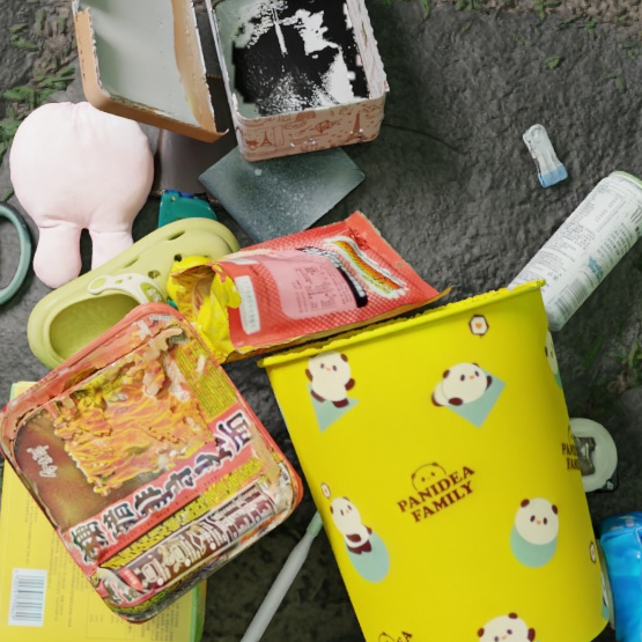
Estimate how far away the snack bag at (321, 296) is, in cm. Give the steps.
Opposite edges: (186, 319), (405, 260)
Physical size: about 18.2 cm
Apparent size = sqrt((405 - 186)^2 + (319 - 260)^2) = 227 px
Focal length: about 1060 px
Depth = focal length * physical size / apparent size = 1060 * 18.2 / 227 = 85.0 cm
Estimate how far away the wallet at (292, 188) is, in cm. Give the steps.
Opposite edges: (199, 179), (364, 179)
Physical size: about 14.4 cm
Apparent size = 364 - 199 = 165 px
Depth = focal length * physical size / apparent size = 1060 * 14.4 / 165 = 92.5 cm
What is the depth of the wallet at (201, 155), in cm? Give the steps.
Opposite edges: (213, 78), (215, 219)
Physical size: about 12.5 cm
Apparent size = sqrt((215 - 213)^2 + (219 - 78)^2) = 141 px
Depth = focal length * physical size / apparent size = 1060 * 12.5 / 141 = 94.0 cm
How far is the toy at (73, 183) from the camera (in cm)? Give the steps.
Opposite edges: (58, 102), (58, 287)
Physical size: about 15.8 cm
Apparent size = 287 - 102 = 185 px
Depth = focal length * physical size / apparent size = 1060 * 15.8 / 185 = 90.5 cm
